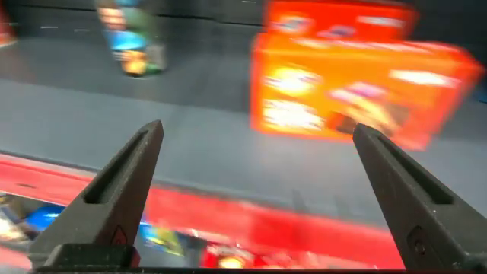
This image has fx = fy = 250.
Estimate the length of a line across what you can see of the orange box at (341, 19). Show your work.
Actual size ≈ 22.3 cm
Opposite edges: (266, 18), (415, 21)
Size in pixels = √((415 − 266)² + (21 − 18)²) = 149 px
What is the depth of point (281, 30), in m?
0.360
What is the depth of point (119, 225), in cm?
7.7
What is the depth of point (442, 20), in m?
0.362
